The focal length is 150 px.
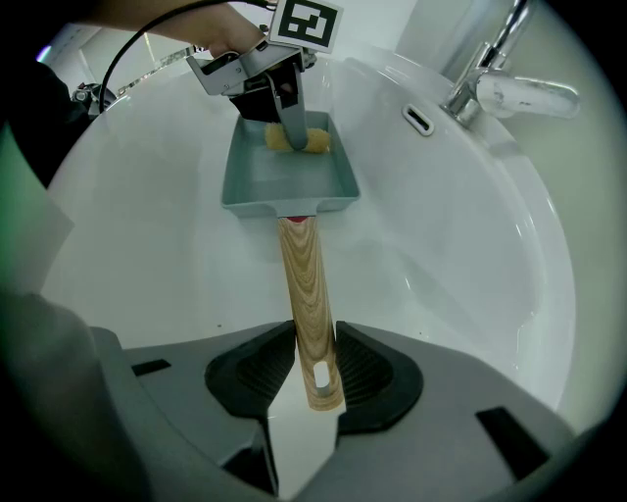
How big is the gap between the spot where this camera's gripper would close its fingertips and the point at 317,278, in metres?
0.033

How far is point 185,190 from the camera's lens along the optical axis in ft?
0.562

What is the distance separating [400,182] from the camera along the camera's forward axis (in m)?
0.163

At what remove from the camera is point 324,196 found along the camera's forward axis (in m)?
0.194

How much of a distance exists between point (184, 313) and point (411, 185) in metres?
0.302

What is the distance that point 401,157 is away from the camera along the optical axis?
6.02 inches

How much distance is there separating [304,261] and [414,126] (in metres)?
0.199

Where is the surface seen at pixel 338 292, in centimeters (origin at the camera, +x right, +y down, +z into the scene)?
(2.7, 5.0, 16.4)

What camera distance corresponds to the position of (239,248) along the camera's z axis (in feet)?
0.520

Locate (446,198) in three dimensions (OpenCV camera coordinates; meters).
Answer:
(0.135, -0.052, 0.118)

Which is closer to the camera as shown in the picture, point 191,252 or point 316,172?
point 191,252

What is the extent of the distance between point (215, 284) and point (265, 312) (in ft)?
0.209

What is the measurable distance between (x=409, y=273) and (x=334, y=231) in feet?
0.361

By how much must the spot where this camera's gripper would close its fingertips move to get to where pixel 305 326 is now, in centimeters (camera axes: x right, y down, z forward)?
(-0.1, 1.1, 0.7)

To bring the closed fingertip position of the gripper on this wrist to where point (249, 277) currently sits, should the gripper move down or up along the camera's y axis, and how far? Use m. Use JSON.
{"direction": "up", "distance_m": 0.022}

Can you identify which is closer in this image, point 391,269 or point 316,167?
point 391,269

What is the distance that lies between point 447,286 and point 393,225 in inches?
3.93

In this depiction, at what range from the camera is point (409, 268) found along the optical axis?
169 millimetres

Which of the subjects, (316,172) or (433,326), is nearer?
(433,326)

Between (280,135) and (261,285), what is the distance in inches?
7.69

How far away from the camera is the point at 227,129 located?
218 mm

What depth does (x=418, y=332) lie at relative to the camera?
0.491 feet

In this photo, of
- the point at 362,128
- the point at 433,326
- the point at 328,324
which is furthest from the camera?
the point at 362,128

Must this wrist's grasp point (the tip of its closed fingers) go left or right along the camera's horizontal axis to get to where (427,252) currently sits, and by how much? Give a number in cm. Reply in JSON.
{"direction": "right", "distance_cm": 13.7}

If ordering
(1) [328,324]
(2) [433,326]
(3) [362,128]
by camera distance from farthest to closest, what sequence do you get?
(3) [362,128] → (2) [433,326] → (1) [328,324]

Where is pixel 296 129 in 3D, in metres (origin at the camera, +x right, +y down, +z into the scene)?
(-0.023, -0.150, 0.156)

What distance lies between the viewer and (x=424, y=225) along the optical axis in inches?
5.71
